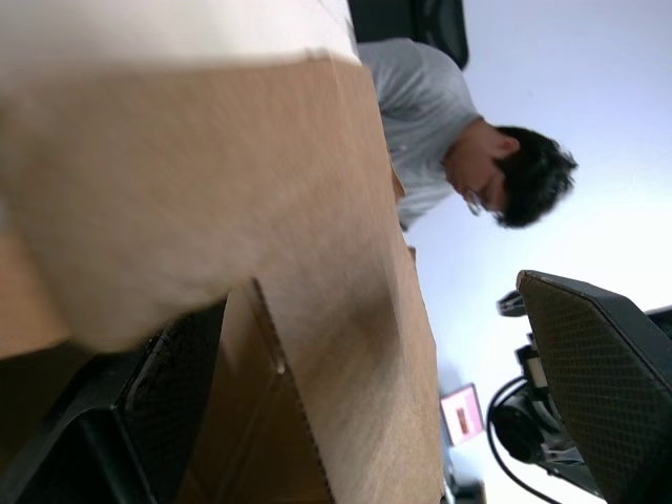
Q: Depth of the cardboard panel at (314, 264) from the viewer?
A: 7.4 centimetres.
Q: What distance separates point (467, 147) from the camera?
A: 89.7 centimetres.
Q: Which one is more distant from the lens: point (160, 413) or point (463, 145)?
A: Point (463, 145).
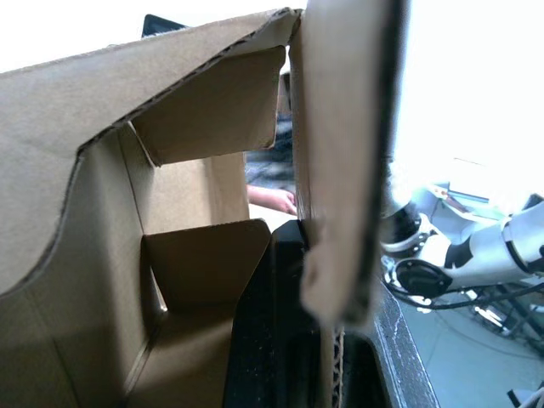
Q: Depth of point (426, 253) from the viewer?
A: 39.3 centimetres.
Q: What distance separates point (524, 250) from the camera?
A: 31.0 centimetres.
Q: Which one is more distant from the lens: point (398, 211) or point (254, 291)?
A: Point (398, 211).
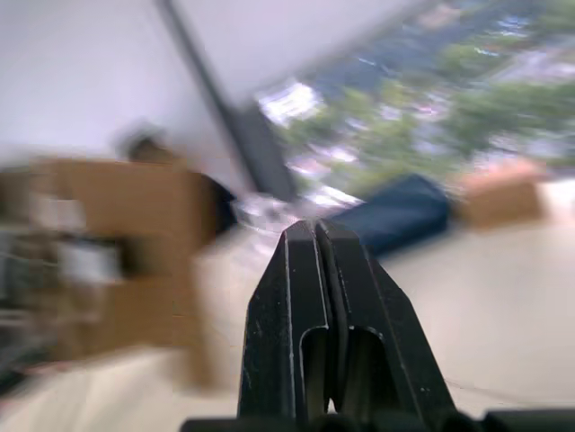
Q: Depth of point (330, 352) from the viewer?
A: 6.3 centimetres.
Q: What distance separates point (344, 301) from the camera?
A: 6.5 centimetres.
